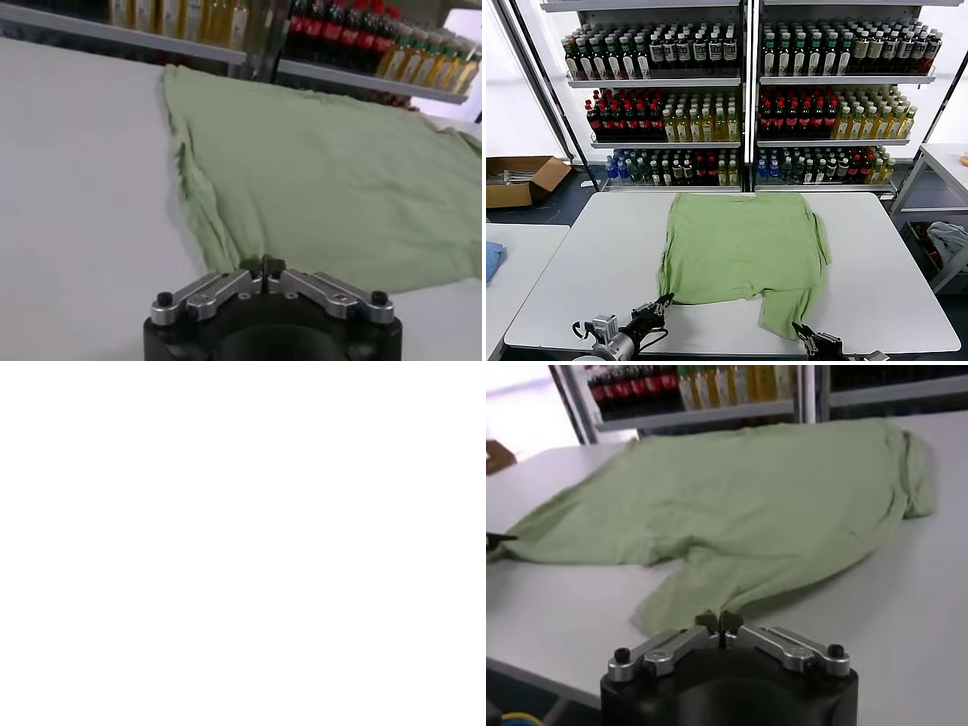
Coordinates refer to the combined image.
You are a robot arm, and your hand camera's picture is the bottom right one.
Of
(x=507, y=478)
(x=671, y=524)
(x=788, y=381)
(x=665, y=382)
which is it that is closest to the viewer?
(x=671, y=524)

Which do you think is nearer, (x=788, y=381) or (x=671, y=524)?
(x=671, y=524)

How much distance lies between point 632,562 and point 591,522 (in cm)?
13.7

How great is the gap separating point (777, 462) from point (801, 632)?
328 millimetres

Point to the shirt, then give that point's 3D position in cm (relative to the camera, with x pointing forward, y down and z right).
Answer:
[727, 503], at (44.0, -5.7, -0.1)

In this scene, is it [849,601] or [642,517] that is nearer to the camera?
[849,601]

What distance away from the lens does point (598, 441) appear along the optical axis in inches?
88.58

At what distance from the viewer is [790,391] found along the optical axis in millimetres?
1091

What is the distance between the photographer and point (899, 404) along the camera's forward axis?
1161 mm

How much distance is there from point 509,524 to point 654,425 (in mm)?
912

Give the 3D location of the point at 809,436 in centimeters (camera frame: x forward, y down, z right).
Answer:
(57.8, -18.9, 14.3)

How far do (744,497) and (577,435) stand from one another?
3.961ft

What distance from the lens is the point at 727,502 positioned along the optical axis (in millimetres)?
440

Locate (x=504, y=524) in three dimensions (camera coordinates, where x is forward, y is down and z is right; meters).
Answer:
(0.537, -0.036, -0.383)

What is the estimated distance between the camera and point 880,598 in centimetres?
27.3

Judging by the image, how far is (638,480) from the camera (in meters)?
0.569

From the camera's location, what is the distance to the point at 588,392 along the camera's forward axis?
206.2 centimetres

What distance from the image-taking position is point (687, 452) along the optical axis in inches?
25.08
